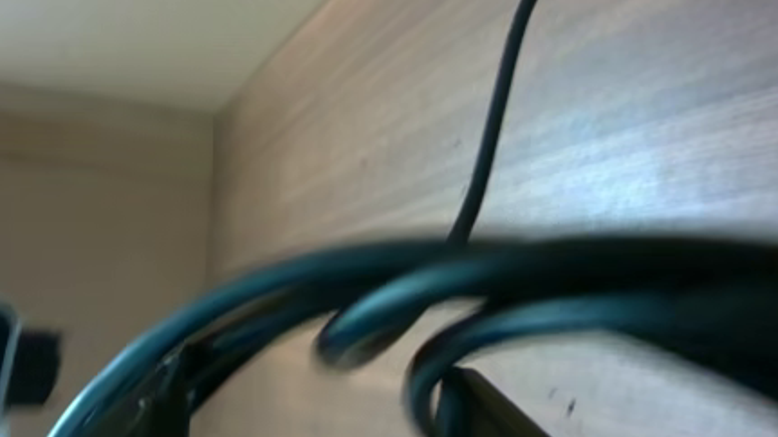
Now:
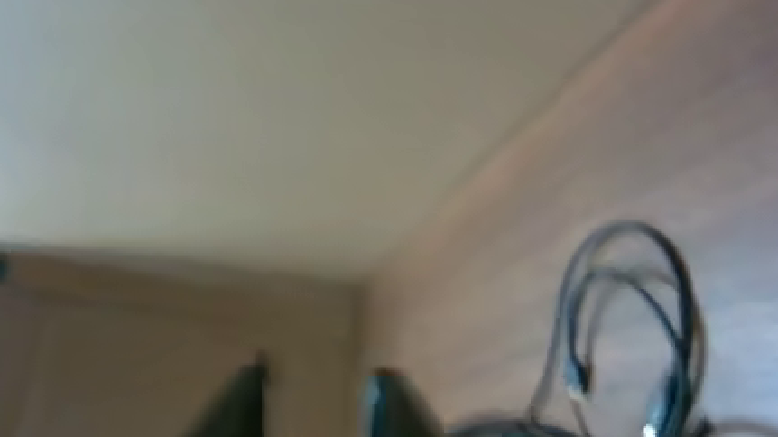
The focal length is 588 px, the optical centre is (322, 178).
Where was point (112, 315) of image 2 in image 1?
out of view
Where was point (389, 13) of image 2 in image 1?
out of view
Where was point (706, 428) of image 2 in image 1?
out of view
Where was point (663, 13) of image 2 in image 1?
out of view
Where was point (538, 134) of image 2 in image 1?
out of view
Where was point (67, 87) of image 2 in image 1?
out of view
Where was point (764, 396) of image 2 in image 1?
out of view
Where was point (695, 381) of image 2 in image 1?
out of view
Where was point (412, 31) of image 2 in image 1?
out of view
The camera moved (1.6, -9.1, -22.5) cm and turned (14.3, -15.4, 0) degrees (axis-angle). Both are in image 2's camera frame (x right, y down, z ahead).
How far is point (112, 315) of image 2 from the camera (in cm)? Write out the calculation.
In image 1: out of view, so can't triangulate
Depth ≈ 116.7 cm
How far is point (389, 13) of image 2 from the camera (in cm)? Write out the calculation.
In image 1: out of view, so can't triangulate
Depth ≈ 48.3 cm
